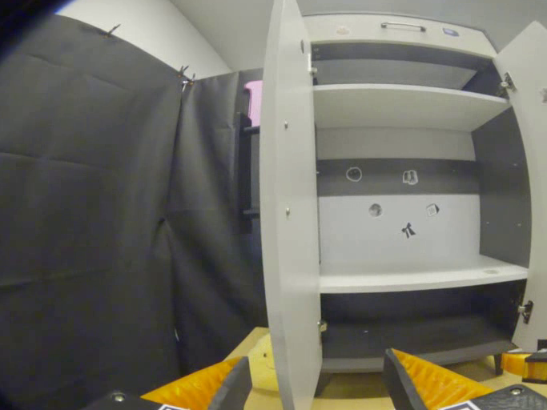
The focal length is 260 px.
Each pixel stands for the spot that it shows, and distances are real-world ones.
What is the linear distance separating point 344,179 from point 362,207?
99mm

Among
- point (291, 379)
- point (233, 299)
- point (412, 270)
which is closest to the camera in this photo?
point (291, 379)

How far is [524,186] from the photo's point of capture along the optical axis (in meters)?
0.353

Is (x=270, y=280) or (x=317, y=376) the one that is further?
(x=317, y=376)

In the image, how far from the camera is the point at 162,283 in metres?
0.907

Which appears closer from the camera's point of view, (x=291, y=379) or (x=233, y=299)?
(x=291, y=379)

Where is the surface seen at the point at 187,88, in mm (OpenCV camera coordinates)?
(-440, -643, 1078)

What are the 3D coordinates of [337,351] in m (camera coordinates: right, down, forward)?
(0.133, 0.374, 0.477)

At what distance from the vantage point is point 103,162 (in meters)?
0.785

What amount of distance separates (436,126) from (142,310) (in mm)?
1197

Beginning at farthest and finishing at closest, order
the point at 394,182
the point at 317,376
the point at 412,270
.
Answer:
the point at 394,182, the point at 412,270, the point at 317,376

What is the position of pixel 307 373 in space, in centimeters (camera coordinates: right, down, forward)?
(3.9, 27.3, 29.1)

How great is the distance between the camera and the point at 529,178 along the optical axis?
333mm

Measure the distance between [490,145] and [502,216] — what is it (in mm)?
229

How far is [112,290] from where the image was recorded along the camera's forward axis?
73.3 centimetres

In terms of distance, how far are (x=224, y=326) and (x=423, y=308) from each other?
2.420 ft

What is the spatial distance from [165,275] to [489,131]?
4.062 feet

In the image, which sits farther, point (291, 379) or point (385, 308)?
point (385, 308)

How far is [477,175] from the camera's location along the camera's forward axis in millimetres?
579

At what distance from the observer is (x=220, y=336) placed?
0.901m

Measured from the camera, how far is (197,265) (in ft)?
3.102

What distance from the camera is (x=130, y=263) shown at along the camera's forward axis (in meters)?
0.769

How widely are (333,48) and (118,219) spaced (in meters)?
0.887
